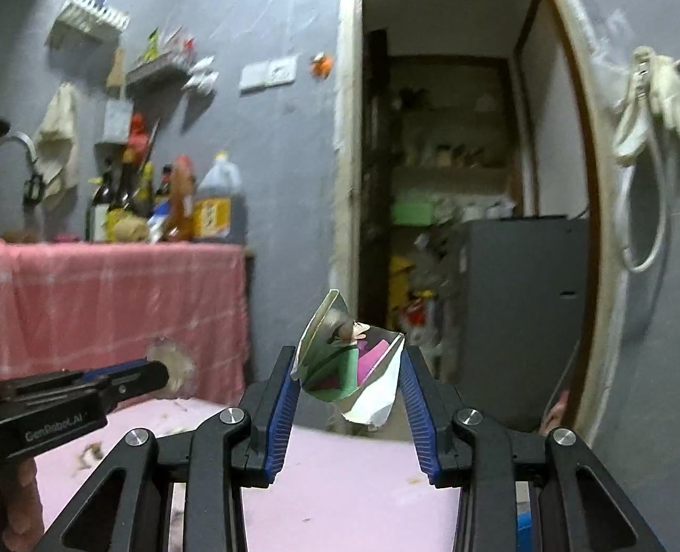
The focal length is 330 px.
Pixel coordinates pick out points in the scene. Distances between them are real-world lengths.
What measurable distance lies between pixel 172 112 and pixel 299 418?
3.420 ft

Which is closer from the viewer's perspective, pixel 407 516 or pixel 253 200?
pixel 407 516

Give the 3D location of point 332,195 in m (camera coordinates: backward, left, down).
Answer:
(-0.777, 0.018, -0.196)

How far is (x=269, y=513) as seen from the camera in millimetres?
241

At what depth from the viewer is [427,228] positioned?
1798 mm

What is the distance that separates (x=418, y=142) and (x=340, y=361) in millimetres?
2086

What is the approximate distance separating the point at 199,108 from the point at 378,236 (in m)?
1.030

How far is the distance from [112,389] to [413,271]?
5.564 feet

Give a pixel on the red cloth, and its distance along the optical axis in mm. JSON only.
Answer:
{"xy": [112, 310], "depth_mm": 395}

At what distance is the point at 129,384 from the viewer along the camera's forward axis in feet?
0.496

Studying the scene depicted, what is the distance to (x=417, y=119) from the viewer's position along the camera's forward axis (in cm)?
192.6

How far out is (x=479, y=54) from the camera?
1.710 metres

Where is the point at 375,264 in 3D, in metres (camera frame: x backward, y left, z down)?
(-1.598, -0.176, -0.057)

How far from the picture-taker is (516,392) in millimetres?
1032

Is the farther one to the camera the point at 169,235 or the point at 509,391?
the point at 509,391

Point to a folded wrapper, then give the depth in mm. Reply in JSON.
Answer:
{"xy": [355, 368], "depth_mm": 127}

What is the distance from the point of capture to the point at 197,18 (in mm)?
846

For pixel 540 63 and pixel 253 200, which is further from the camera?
pixel 540 63

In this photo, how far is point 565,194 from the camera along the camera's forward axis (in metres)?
1.197

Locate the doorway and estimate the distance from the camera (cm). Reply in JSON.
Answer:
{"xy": [455, 157], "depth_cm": 188.5}
